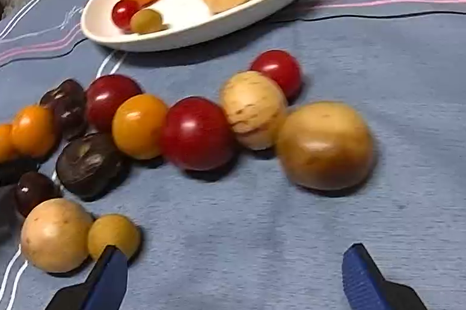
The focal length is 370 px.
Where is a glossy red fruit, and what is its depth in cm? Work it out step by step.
Pixel: (196, 133)
Edges: (198, 97), (198, 170)
Size in the image = 170 - 97 = 73 px
Physical size ≈ 3.7 cm
Depth = focal length × physical size / size in the image = 370 × 3.7 / 73 = 18.8 cm
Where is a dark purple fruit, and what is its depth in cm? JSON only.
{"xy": [36, 187], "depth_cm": 20.3}
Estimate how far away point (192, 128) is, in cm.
17.7
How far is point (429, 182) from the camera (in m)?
0.154
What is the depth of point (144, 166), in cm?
21.5
